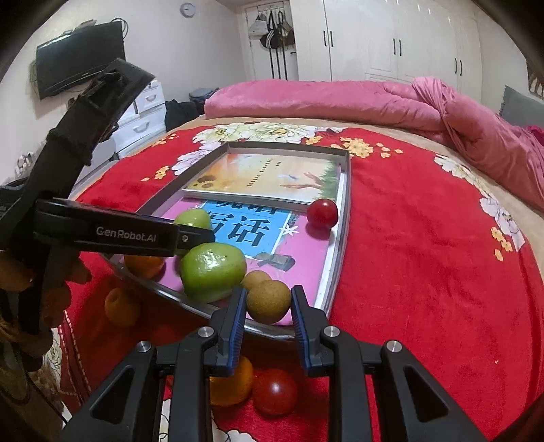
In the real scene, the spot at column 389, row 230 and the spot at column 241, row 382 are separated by 0.194 m, point to point.
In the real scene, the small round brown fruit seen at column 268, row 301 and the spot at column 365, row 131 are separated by 0.459 m, point to point.
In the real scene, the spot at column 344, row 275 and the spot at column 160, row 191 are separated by 0.241 m, point to point.
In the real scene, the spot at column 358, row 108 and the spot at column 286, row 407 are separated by 0.727 m, point to point.
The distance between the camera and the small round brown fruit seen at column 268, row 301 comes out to 0.107 m.
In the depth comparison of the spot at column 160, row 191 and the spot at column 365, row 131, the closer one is the spot at column 160, row 191.
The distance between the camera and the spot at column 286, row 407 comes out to 0.091 m.
